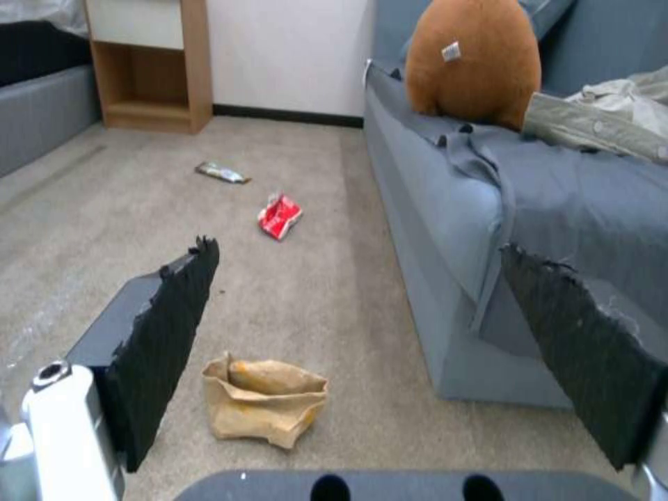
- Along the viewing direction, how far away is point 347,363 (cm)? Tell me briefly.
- Measured from the camera, point 347,363 is 65.1 centimeters away.
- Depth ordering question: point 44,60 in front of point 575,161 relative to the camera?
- No
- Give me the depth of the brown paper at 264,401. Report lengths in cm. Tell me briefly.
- The brown paper at 264,401 appears at a camera distance of 51.5 centimeters.
